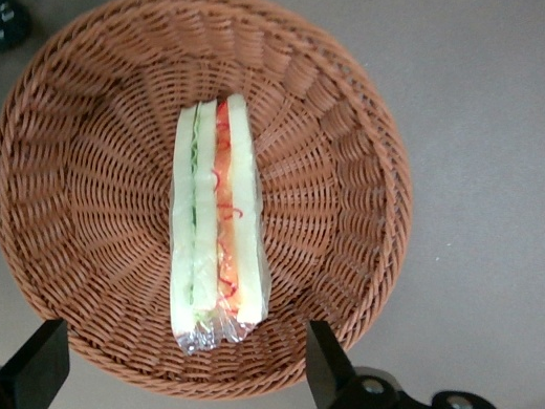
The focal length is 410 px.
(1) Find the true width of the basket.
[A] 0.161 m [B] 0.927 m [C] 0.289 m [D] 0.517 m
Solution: C
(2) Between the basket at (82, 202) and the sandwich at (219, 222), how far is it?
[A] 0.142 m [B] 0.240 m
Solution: A
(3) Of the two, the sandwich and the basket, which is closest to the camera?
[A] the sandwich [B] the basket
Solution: A
